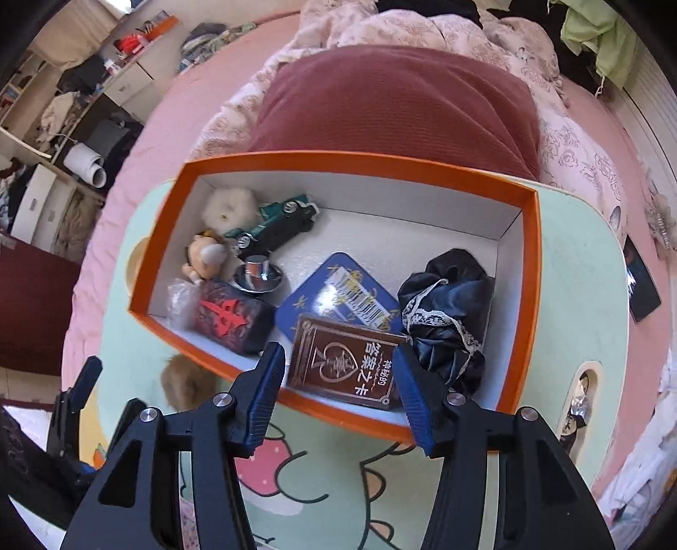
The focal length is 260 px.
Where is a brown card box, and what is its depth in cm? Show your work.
Pixel: (342, 361)
Edges: (339, 400), (356, 325)
Span in the image = √((356 − 339)² + (400 − 325)²) = 77 px
Real span ≈ 4.0 cm
Distance from the camera = focal length × real span / span in the image = 260 × 4.0 / 77 = 13.5 cm
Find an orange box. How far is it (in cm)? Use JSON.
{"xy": [393, 213], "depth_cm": 18.1}
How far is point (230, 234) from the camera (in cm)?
20.0
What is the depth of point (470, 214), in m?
0.152
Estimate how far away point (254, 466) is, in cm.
17.8
